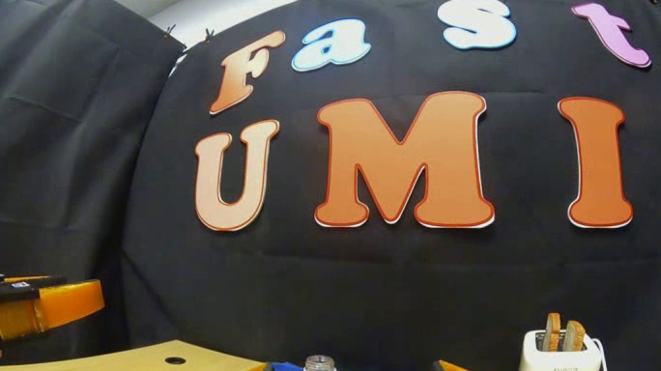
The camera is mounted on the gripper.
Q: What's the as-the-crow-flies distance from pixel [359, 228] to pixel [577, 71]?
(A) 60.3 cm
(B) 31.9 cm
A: (A) 60.3 cm
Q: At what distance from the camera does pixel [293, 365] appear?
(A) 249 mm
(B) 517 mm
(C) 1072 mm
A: (B) 517 mm
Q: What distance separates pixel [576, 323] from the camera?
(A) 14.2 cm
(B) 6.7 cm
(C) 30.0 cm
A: (C) 30.0 cm
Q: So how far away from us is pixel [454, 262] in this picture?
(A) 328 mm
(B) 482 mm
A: (B) 482 mm
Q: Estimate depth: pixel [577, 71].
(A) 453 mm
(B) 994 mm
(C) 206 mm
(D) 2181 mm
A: (A) 453 mm
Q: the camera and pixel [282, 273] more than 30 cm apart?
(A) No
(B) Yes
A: (B) Yes
